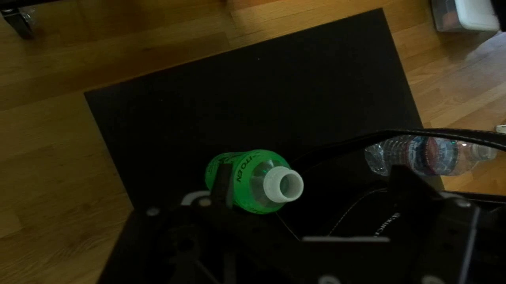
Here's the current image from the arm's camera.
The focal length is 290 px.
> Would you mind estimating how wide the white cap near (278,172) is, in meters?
0.034m
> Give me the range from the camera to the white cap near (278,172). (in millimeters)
245mm
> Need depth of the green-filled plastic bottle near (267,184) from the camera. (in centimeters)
24.7cm
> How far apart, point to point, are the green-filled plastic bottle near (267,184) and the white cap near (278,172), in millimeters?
13mm
